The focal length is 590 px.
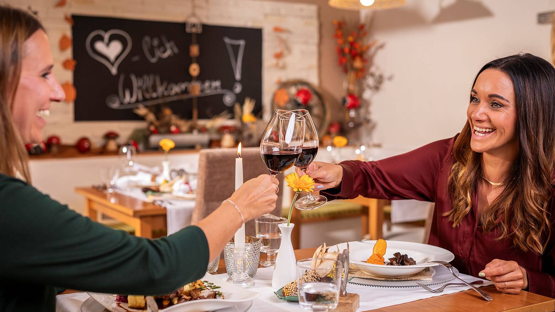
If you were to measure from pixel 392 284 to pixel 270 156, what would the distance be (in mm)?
420

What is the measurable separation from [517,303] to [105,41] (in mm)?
4305

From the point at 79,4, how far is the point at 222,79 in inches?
56.5

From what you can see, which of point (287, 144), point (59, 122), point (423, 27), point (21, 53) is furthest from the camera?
point (423, 27)

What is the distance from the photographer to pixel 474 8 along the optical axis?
16.7 ft

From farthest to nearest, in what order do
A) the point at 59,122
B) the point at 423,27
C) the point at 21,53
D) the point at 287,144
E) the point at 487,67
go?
the point at 423,27
the point at 59,122
the point at 487,67
the point at 287,144
the point at 21,53

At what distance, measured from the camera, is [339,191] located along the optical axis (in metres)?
1.84

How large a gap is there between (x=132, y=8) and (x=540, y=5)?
3266 mm

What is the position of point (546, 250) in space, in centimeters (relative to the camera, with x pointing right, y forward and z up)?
(72, 159, -25)

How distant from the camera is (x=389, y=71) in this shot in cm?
595

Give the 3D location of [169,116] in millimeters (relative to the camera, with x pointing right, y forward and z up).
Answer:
(-939, 5114, 349)

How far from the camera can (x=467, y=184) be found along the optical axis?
171 cm

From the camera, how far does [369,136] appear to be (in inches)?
246

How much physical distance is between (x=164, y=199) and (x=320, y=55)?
3.42 metres

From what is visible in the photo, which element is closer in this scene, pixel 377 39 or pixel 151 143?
pixel 151 143

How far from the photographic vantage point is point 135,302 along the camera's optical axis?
3.76 feet

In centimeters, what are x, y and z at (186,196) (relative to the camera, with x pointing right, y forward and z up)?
(-48, 309, -21)

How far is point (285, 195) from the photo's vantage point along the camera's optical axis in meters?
4.16

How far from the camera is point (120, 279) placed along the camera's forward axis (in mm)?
950

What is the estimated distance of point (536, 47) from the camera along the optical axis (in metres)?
4.57

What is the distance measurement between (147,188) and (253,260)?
2.05 m

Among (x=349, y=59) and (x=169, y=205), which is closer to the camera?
(x=169, y=205)
